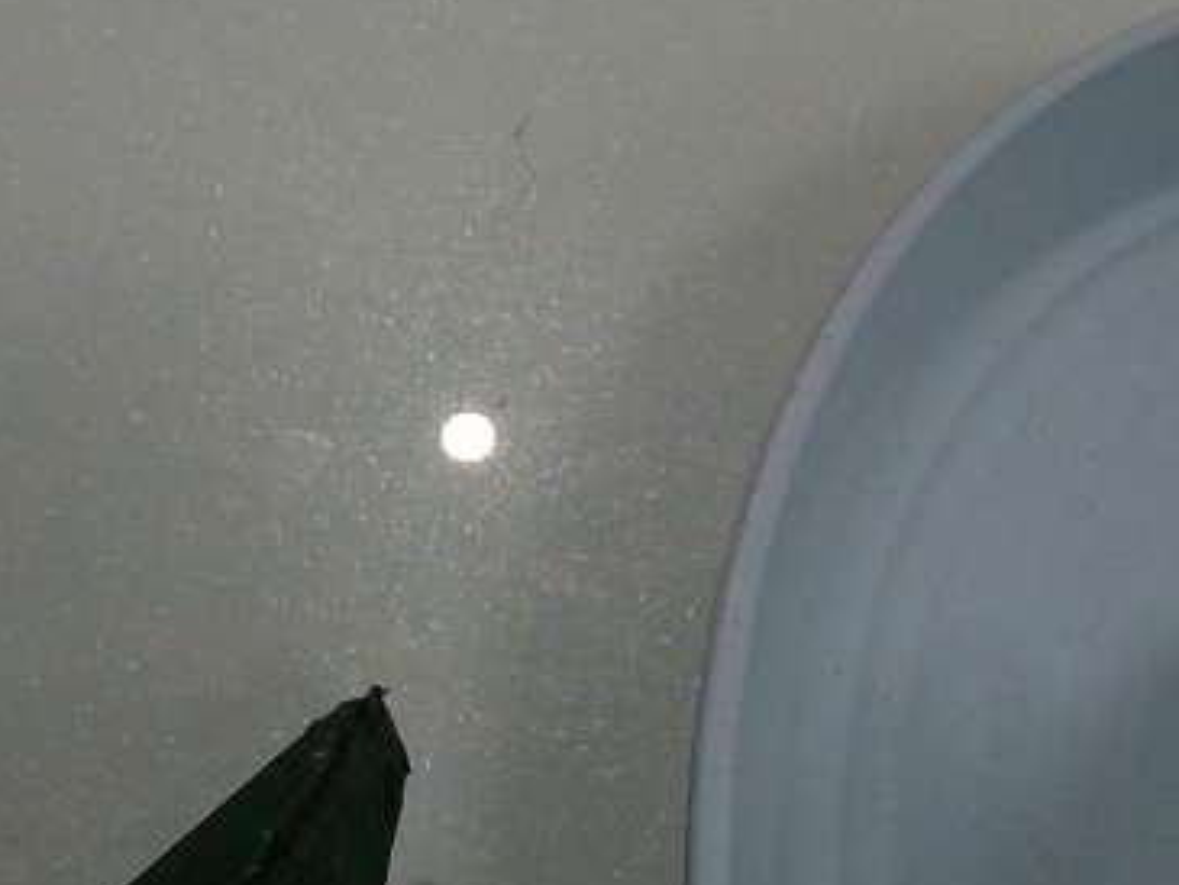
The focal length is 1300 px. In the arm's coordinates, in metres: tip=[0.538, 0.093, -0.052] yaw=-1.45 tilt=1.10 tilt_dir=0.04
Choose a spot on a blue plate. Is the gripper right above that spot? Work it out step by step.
Blue plate: pixel (1122, 586)
Going straight down, the gripper lands at: (848, 728)
Offset right in the image: about 0.032 m
Offset up in the image: about 0.020 m
Image right, in the arm's axes = (cos(yaw), sin(yaw)) = (cos(-1.45), sin(-1.45)) = (0.121, -0.993)
Image up, in the arm's axes = (-sin(yaw), cos(yaw)) = (0.993, 0.121)
Move = offset right * image right + offset up * image up = 0.032 * (0.121, -0.993) + 0.020 * (0.993, 0.121) = (0.024, -0.029) m
Goal = tip + move = (0.538, 0.093) + (0.024, -0.029) = (0.562, 0.064) m
Length of the move = sqrt(0.024^2 + (-0.029)^2) = 0.038 m
Lined up (within 0.02 m)? 0.038 >= 0.02, so no
